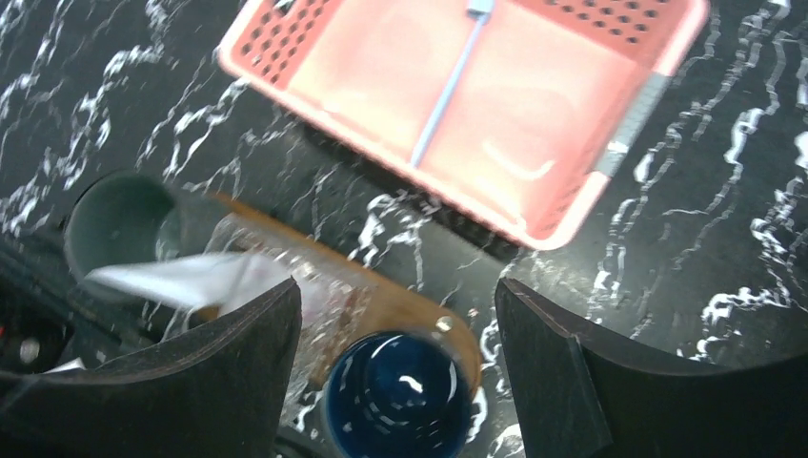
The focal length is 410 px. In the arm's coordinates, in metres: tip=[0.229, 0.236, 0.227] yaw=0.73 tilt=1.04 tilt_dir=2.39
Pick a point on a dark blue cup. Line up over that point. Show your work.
Dark blue cup: at (396, 400)
Where the gripper would land: (430, 292)
Error right in the image: about -0.022 m
Error up in the image: about -0.081 m
Image right, in the arm's axes = (cos(yaw), sin(yaw)) = (cos(0.73), sin(0.73)) = (0.745, 0.667)
Image up, in the arm's axes = (-sin(yaw), cos(yaw)) = (-0.667, 0.745)
Move = error right * image right + error up * image up = -0.022 * (0.745, 0.667) + (-0.081) * (-0.667, 0.745) = (0.038, -0.075) m
Goal = tip + move = (0.229, 0.236) + (0.038, -0.075) = (0.267, 0.161) m
Distance to move = sqrt(0.038^2 + (-0.075)^2) = 0.084 m
Lined up already (within 0.02 m)? 0.084 >= 0.02, so no
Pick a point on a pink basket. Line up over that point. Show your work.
Pink basket: at (534, 206)
Where the gripper would land: (430, 292)
Error right in the image: about 0.090 m
Error up in the image: about 0.071 m
Image right, in the arm's axes = (cos(yaw), sin(yaw)) = (cos(0.73), sin(0.73)) = (0.745, 0.667)
Image up, in the arm's axes = (-sin(yaw), cos(yaw)) = (-0.667, 0.745)
Move = error right * image right + error up * image up = 0.090 * (0.745, 0.667) + 0.071 * (-0.667, 0.745) = (0.020, 0.113) m
Goal = tip + move = (0.229, 0.236) + (0.020, 0.113) = (0.249, 0.349) m
Distance to move = sqrt(0.020^2 + 0.113^2) = 0.115 m
Lined up already (within 0.02 m)? 0.115 >= 0.02, so no
